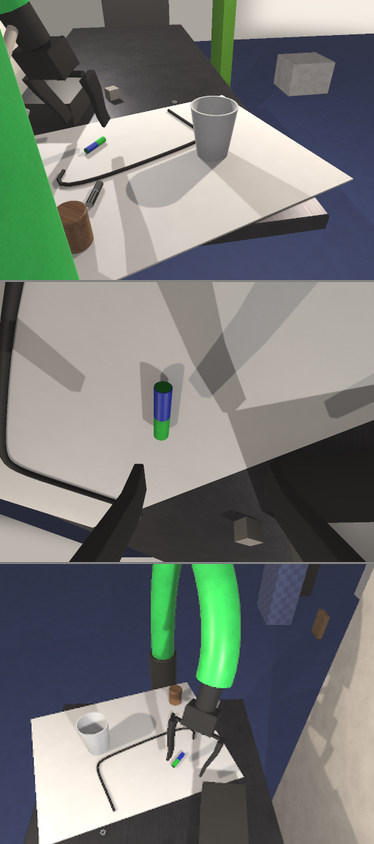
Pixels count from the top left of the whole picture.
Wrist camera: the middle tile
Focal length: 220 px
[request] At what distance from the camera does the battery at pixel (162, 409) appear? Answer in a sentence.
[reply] As far as I can tell, the battery at pixel (162, 409) is 0.131 metres from the camera.
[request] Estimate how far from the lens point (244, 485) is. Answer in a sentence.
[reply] The camera sees point (244, 485) at a depth of 0.217 metres.
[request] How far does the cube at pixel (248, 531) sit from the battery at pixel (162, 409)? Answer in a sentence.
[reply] The cube at pixel (248, 531) lies at a distance from the battery at pixel (162, 409) of about 0.211 metres.
